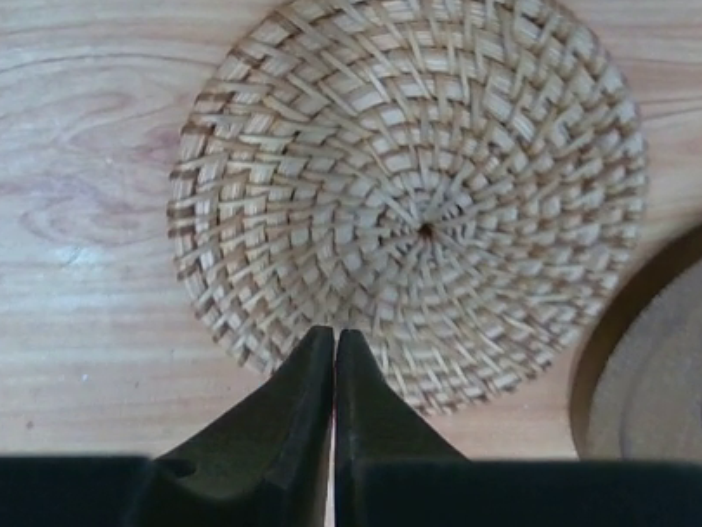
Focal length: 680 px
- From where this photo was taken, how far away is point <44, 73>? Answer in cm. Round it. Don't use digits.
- Thirteen centimetres
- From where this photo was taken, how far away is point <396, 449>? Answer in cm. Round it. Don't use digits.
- Eight centimetres
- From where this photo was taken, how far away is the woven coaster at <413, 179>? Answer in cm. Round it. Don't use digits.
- Fifteen centimetres
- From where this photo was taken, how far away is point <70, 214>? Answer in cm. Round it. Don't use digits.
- Fourteen centimetres
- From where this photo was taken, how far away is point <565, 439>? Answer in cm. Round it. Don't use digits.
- Nineteen centimetres
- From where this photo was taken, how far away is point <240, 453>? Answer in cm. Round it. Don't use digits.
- Eight centimetres
